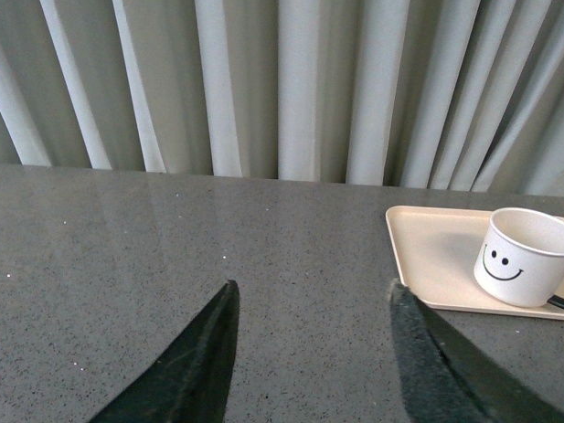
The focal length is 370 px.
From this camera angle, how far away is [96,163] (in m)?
0.73

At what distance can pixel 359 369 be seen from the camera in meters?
0.35

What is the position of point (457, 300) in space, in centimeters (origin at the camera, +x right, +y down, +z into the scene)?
(20.9, 10.6, 43.2)

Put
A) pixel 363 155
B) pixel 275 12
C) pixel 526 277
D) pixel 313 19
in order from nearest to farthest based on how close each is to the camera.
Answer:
pixel 526 277
pixel 313 19
pixel 275 12
pixel 363 155

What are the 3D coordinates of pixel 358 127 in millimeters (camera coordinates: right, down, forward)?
(134, -147, 639)

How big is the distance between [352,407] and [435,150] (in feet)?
1.56

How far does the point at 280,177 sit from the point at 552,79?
0.47 meters

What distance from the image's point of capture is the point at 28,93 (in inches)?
26.59

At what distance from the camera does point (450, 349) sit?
0.07 meters

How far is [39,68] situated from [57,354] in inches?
21.69

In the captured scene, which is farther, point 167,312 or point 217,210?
point 217,210

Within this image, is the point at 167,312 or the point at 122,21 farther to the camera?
the point at 122,21

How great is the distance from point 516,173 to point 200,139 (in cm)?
60.0

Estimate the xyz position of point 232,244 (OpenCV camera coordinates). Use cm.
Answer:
(-7.0, 4.7, 52.1)

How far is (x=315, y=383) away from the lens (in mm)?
337

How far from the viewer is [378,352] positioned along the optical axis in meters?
0.37

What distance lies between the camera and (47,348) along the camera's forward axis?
0.36 metres

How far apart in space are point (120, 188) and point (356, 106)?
0.45 meters

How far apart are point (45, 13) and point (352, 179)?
575 millimetres

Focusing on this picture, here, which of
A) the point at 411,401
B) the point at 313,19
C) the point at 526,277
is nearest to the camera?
the point at 411,401

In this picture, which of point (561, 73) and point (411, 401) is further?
point (561, 73)

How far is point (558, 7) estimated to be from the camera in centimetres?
51.7

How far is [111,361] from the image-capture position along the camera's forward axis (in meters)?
0.35
